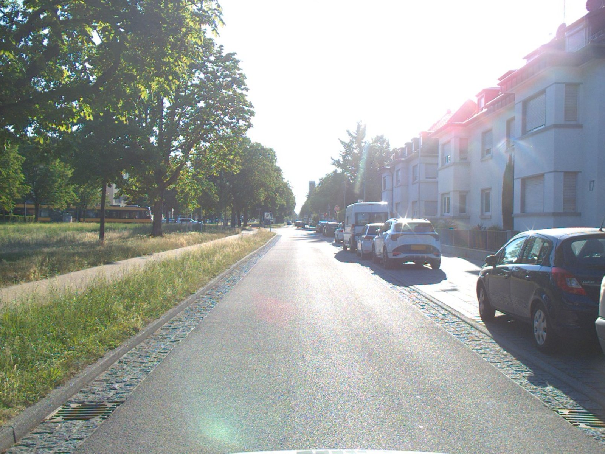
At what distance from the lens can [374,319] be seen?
32.1 feet

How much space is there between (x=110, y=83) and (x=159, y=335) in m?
8.04

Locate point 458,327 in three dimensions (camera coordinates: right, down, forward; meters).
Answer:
(2.41, 1.47, 9.41)

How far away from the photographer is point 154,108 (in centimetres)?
3542

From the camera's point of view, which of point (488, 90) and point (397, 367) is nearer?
point (397, 367)

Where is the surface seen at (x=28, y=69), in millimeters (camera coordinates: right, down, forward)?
(-6708, -3688, 15069)

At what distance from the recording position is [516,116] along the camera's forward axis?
26027 mm

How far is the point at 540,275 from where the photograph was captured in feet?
25.8

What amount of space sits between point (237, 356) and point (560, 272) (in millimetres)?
3981

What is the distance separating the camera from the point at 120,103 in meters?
13.4

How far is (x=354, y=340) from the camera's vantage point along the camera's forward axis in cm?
813

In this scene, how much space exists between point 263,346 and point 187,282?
6.23 m

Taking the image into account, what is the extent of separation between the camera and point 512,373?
21.6ft

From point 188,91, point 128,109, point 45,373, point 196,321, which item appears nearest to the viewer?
point 45,373

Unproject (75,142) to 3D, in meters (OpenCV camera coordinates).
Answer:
(-6.82, -2.42, 18.44)

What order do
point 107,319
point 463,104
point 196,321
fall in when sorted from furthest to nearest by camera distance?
point 463,104 → point 196,321 → point 107,319

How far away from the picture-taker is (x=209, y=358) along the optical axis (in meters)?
6.87

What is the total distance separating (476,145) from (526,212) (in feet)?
36.9

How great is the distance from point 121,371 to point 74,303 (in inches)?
79.5

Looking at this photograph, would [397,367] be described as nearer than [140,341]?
Yes

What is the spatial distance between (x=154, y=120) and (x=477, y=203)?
18.5m

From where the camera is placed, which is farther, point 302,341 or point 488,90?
point 488,90

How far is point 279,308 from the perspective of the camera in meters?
10.7
